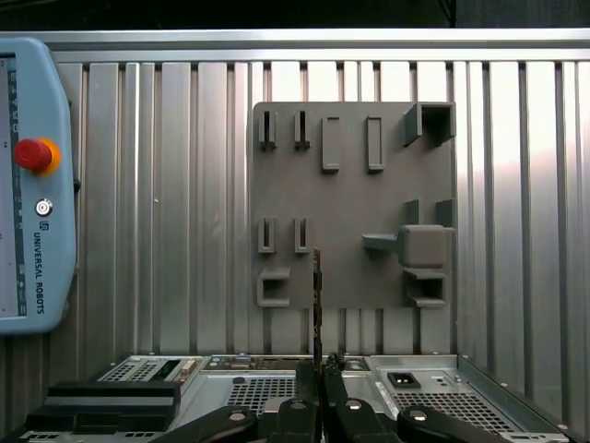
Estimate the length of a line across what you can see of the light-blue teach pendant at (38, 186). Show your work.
Actual span ≈ 28.9 cm
Edge pixels: (38, 40), (38, 332)
Span in the image = 332 − 40 = 292 px
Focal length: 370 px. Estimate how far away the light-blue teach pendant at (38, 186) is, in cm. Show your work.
Distance from the camera = focal length × actual span ÷ span in the image = 370 × 28.9 ÷ 292 = 36.6 cm
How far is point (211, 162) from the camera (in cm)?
39.0
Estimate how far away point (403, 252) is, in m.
0.25
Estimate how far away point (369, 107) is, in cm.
38.6
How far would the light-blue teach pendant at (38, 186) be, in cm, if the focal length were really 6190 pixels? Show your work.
Distance from the camera = focal length × actual span ÷ span in the image = 6190 × 28.9 ÷ 292 = 612.6 cm
